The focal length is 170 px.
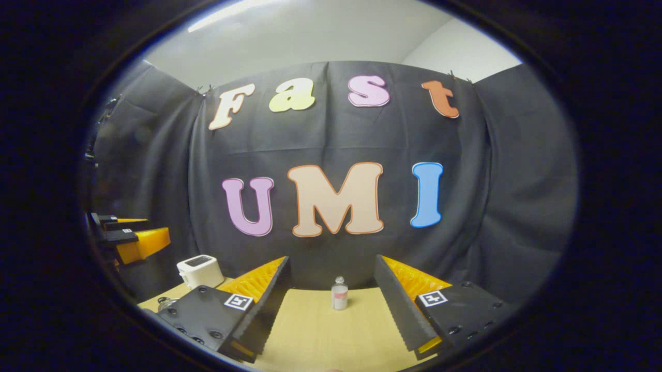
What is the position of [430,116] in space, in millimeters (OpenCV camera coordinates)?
(443, -374, 578)

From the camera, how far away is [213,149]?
686 mm

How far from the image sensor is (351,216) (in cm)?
62.3

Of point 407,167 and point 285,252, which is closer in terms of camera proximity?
point 407,167

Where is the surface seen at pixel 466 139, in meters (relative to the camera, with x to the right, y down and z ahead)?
(0.642, -0.276, 0.558)

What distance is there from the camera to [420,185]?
1.947 feet

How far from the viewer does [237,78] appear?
0.68m

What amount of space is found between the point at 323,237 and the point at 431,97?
0.89 metres

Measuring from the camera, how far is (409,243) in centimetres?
62.3

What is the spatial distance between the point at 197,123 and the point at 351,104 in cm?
89.2

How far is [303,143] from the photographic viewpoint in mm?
635

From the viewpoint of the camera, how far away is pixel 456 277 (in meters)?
0.60

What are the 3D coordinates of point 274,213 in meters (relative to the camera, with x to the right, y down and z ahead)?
(-0.235, 0.109, 0.657)

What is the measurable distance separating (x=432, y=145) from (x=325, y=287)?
857 millimetres

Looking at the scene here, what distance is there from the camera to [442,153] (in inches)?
22.76

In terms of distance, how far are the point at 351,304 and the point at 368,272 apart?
0.18 metres

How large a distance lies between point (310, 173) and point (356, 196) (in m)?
0.20

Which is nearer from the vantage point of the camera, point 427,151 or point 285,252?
point 427,151

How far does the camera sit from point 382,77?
60.1 centimetres

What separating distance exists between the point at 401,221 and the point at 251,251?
2.260 ft
